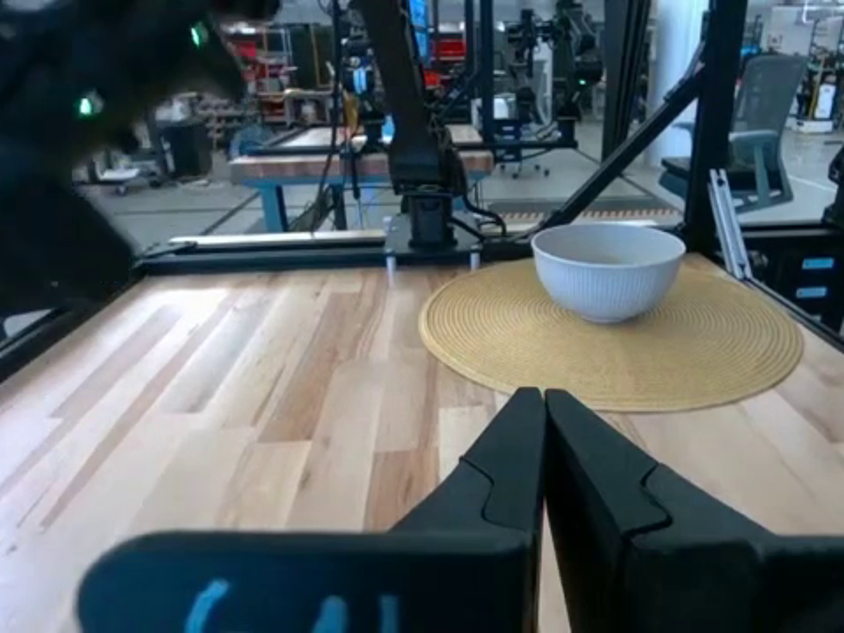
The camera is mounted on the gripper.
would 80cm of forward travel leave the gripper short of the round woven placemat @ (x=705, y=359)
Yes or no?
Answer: No
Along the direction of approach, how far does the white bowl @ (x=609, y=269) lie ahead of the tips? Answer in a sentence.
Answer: The white bowl @ (x=609, y=269) lies ahead of the gripper tips, along the gripper axis, by 40.2cm.
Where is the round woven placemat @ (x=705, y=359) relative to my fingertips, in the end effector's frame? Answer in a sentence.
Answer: In the gripper's frame, the offset from the fingertips to the round woven placemat @ (x=705, y=359) is 17.3cm right, 15.0cm down and 36.9cm forward.
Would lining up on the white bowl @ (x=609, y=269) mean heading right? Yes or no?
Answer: Yes
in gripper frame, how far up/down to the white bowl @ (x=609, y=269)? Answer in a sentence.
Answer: The TCP, moving up or down in the gripper's own frame to center on the white bowl @ (x=609, y=269), needs to go 7.7cm down.
